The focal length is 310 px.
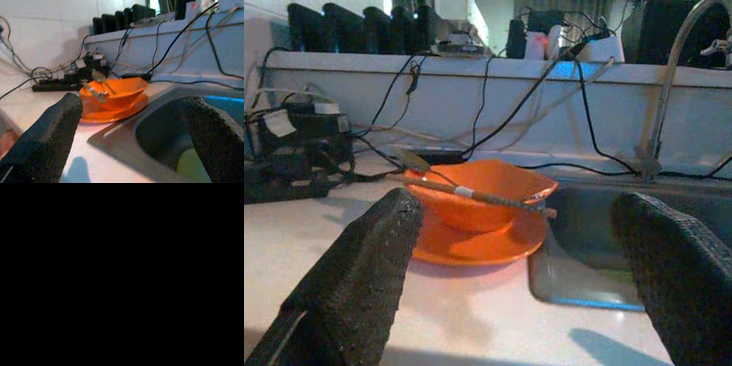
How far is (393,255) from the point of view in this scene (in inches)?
3.12

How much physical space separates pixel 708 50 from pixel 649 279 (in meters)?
0.711

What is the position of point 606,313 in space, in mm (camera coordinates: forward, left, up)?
(268, -100, -112)

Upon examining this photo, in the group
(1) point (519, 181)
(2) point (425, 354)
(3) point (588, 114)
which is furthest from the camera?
(3) point (588, 114)

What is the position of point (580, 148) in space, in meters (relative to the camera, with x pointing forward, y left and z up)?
(0.686, -0.197, 0.082)

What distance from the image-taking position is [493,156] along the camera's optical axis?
0.701 meters

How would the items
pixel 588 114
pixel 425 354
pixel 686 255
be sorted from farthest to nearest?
1. pixel 588 114
2. pixel 425 354
3. pixel 686 255

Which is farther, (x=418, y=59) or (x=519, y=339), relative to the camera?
(x=418, y=59)

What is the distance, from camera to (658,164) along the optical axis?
0.601 m

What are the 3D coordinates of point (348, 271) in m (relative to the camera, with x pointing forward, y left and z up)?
(0.062, 0.029, -0.017)

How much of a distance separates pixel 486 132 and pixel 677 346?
0.630 meters

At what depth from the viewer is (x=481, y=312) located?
10.30 inches

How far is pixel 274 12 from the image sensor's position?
71.9 cm

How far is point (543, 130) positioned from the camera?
67.7 cm

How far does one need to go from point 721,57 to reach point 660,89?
0.440ft

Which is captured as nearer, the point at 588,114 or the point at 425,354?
the point at 425,354

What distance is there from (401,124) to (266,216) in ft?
1.164

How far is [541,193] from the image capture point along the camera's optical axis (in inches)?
13.91

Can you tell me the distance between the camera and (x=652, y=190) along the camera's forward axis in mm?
611

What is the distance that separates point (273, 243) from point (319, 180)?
6.50 inches

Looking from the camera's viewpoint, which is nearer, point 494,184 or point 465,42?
point 494,184

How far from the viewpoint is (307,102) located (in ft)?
2.148

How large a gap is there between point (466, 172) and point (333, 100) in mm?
438
